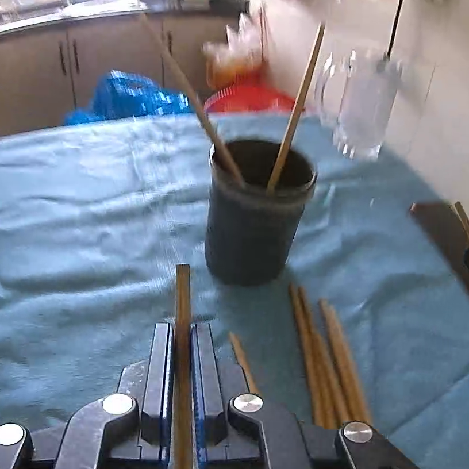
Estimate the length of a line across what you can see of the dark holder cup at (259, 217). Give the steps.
Physical size ~ 12.2 cm
Edges: (255, 285), (265, 140)
Apparent size = sqrt((265 - 255)**2 + (285 - 140)**2) = 145 px
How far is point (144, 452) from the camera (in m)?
0.064
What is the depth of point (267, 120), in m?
0.547
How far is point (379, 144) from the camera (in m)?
0.475
